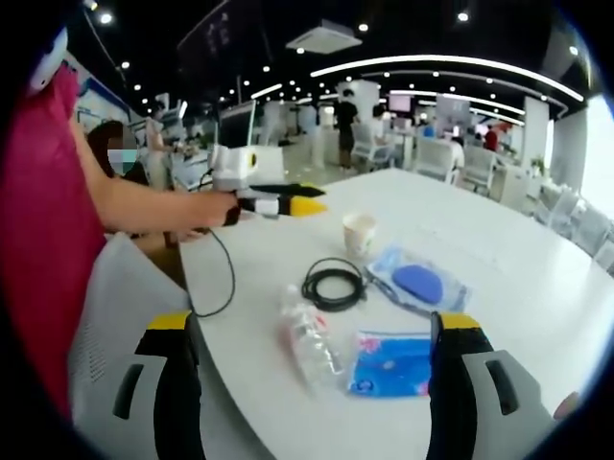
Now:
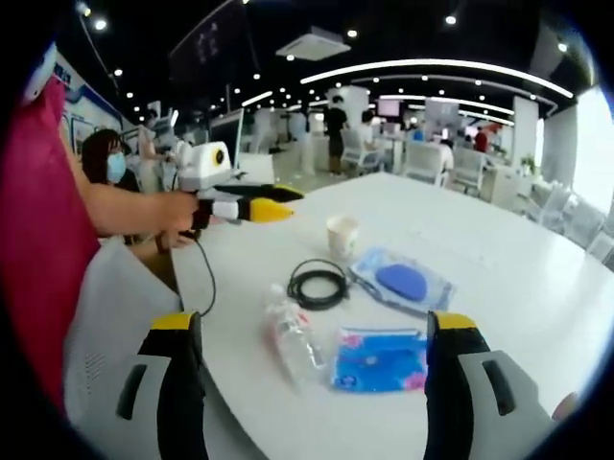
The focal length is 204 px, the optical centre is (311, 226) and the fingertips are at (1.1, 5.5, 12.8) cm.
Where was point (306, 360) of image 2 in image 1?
[323, 365]
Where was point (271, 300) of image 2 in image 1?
[287, 300]
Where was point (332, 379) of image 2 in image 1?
[349, 384]
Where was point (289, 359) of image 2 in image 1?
[304, 363]
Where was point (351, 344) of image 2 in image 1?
[369, 348]
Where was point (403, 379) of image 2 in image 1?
[418, 385]
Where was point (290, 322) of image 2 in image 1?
[307, 325]
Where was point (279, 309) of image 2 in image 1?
[296, 311]
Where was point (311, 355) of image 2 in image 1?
[329, 361]
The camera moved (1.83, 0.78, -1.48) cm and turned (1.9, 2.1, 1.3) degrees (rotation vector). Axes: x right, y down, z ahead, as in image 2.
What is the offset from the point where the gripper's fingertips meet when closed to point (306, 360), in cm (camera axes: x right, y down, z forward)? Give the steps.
Same point in image 1: (323, 365)
Lens distortion: too large to triangulate
Depth by eye ≈ 21.2 cm
Right of the camera ≈ -0.6 cm
Down from the camera ≈ 16.7 cm
From the fingertips = (right, down, depth) - fingertips = (-0.6, 16.7, 21.2) - (1.1, 5.5, 12.8) = (-1.7, 11.2, 8.4) cm
Would the fingertips close on that exact spot? no
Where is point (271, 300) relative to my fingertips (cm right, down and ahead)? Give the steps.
Same point in image 1: (287, 300)
Lens distortion: too large to triangulate
Depth by eye ≈ 30.3 cm
Right of the camera ≈ -6.2 cm
Down from the camera ≈ 11.8 cm
From the fingertips = (right, down, depth) - fingertips = (-6.2, 11.8, 30.3) - (1.1, 5.5, 12.8) = (-7.3, 6.3, 17.5) cm
Would the fingertips close on that exact spot? no
